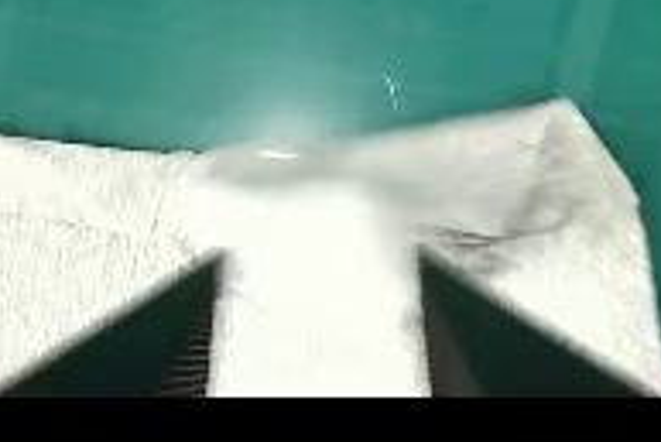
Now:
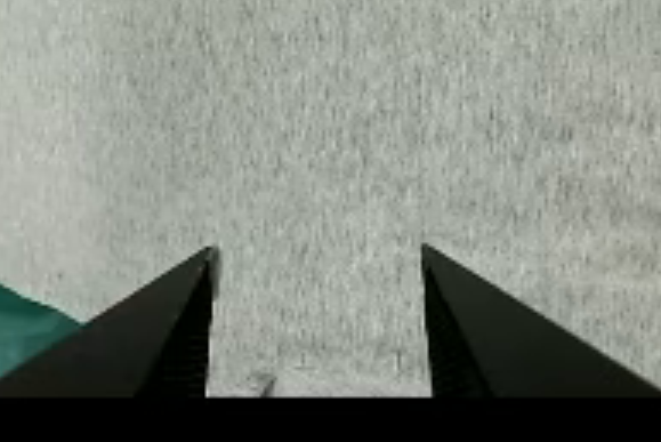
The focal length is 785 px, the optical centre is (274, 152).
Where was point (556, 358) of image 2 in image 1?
on the gripper
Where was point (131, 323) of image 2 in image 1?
on the gripper
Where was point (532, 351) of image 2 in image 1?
on the gripper
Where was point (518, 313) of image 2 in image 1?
on the gripper
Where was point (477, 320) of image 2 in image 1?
on the gripper
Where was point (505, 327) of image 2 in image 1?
on the gripper
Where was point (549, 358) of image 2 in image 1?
on the gripper
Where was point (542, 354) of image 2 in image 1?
on the gripper
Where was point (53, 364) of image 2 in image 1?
on the gripper
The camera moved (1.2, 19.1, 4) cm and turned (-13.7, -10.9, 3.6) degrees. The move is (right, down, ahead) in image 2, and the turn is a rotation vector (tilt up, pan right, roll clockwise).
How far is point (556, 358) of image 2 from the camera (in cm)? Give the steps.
In image 1: it moves with the camera, so can't triangulate
Depth by eye: about 11.7 cm
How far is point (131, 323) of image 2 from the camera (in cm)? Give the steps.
In image 1: it moves with the camera, so can't triangulate
Depth by eye: about 12.5 cm
